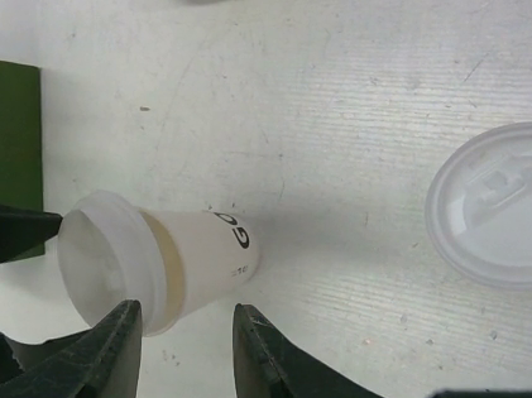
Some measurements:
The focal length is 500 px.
What's the distance between the gripper's fingertips and the lid seen at [513, 209], in mm? Format: JSON
Answer:
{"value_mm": 223}
Find: distance between gripper tips and the cup seen at [167, 259]. I need it in mm. Format: JSON
Answer:
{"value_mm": 146}
